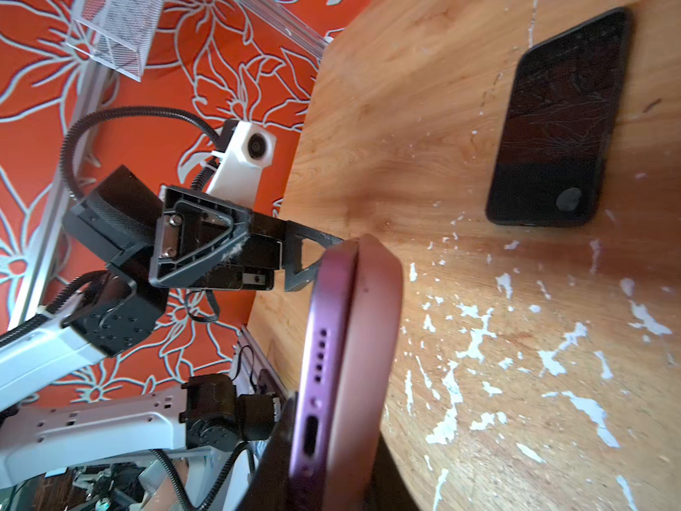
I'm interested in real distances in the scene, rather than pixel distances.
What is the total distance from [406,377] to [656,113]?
10.32 inches

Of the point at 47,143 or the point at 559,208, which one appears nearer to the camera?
the point at 559,208

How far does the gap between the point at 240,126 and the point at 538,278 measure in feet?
0.873

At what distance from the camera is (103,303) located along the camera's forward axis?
26.5 cm

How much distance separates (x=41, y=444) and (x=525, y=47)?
2.074 feet

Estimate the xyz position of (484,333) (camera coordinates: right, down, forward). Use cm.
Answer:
(11.8, 6.0, 24.5)

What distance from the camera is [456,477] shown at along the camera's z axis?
23.6 cm

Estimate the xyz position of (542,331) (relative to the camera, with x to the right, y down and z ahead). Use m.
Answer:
(0.143, 0.050, 0.212)

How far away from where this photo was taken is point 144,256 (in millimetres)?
268

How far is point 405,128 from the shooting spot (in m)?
0.391

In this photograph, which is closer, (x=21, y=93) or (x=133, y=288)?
(x=133, y=288)

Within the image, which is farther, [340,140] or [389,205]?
[340,140]

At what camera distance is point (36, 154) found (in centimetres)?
50.7

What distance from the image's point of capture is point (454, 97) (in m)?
0.330

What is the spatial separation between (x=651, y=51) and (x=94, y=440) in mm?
615

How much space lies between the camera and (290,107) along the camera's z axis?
754 millimetres

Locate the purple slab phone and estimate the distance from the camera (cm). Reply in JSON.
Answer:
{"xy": [319, 354], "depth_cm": 5.8}

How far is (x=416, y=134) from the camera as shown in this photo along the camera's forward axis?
1.206ft
